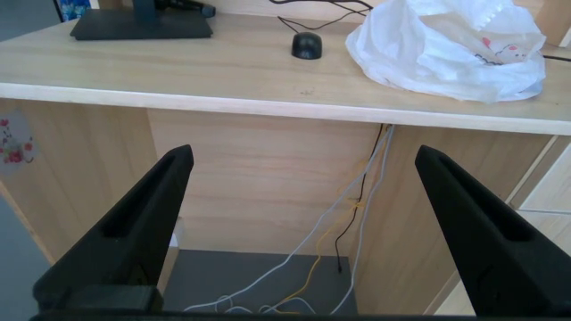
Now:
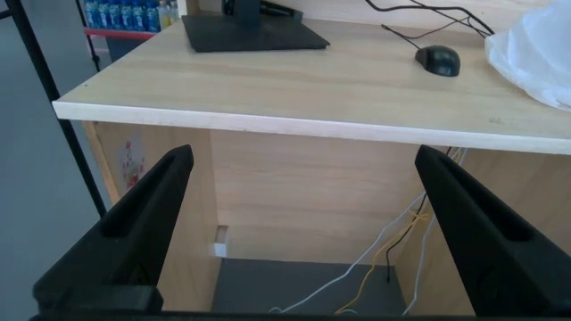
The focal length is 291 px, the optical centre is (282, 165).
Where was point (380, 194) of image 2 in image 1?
[320, 184]
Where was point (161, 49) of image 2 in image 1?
[48, 38]
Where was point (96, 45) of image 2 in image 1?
hidden
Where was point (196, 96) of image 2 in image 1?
[42, 75]
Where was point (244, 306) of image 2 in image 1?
[194, 293]
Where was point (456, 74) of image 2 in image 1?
[318, 57]
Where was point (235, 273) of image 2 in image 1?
[190, 262]
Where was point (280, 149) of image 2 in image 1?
[215, 139]
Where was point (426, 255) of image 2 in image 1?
[366, 244]
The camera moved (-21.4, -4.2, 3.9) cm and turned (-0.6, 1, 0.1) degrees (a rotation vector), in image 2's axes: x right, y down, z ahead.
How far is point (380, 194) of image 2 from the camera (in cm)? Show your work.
In image 1: (320, 184)
Lens distortion: small
Corrected for the turn = (320, 184) rotated by (0.6, -1, -0.1) degrees = (315, 181)
Parallax in x = 315 - 380 = -65 px
Pixels from centre = 315 - 282 = 33 px
Depth = (focal length * move right - pixels from centre * move ahead) / parallax = (291 * (-21.4) - 33 * 3.9) / (-65) = (-6227.4 - 128.7) / (-65) = -6356.1 / (-65) = 97.8 cm
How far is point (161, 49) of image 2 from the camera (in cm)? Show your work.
In image 1: (48, 38)
Lens distortion: small
Corrected for the turn = (48, 38) rotated by (0.6, -1, -0.1) degrees = (38, 33)
Parallax in x = 38 - 161 = -123 px
Pixels from centre = 38 - 282 = -244 px
Depth = (focal length * move right - pixels from centre * move ahead) / parallax = (291 * (-21.4) - (-244) * 3.9) / (-123) = (-6227.4 - (-951.6)) / (-123) = -5275.8 / (-123) = 42.9 cm
